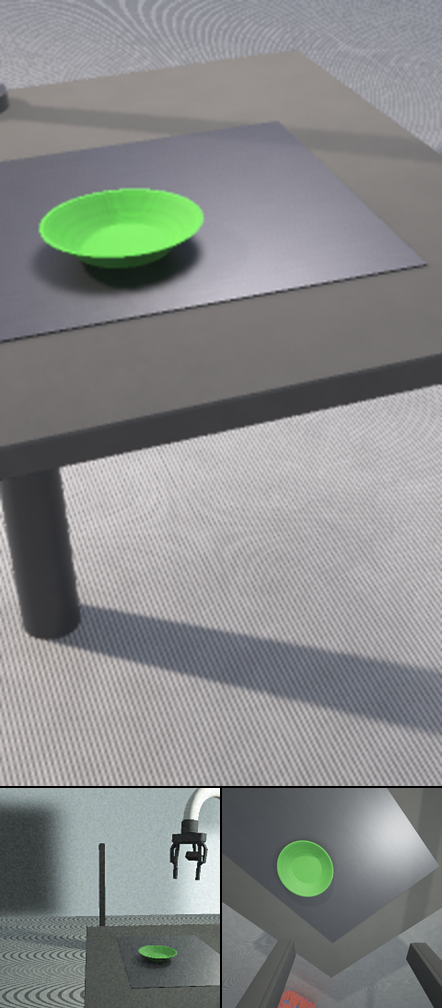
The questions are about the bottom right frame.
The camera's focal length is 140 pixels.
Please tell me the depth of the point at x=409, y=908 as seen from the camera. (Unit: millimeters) 414
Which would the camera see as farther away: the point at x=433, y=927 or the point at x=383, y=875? point at x=433, y=927
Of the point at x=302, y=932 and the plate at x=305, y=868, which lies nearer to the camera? plate at x=305, y=868
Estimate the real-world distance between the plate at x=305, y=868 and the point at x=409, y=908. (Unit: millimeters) 324
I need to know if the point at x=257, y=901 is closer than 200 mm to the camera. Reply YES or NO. NO
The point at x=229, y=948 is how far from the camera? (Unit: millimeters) 1655
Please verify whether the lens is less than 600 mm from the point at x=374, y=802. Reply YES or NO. YES
